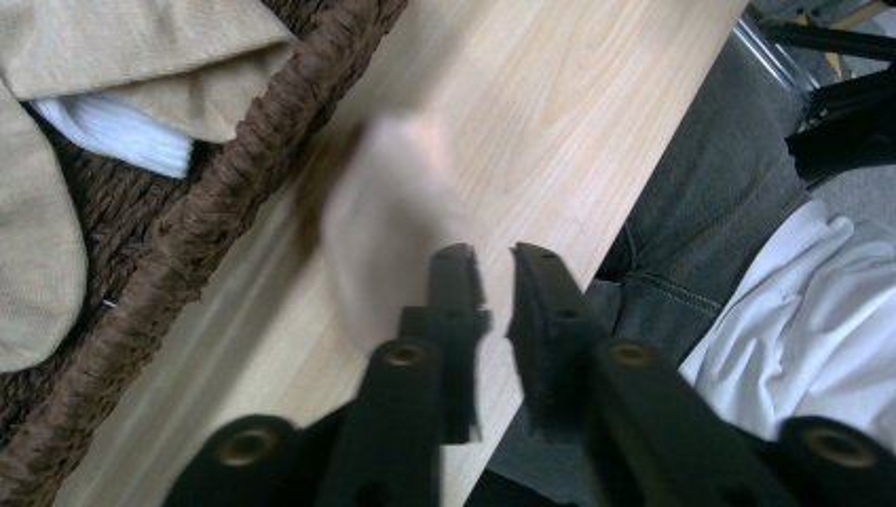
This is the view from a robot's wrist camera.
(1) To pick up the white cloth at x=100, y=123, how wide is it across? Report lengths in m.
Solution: 0.019 meters
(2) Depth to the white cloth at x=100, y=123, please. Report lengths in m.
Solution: 0.158 meters
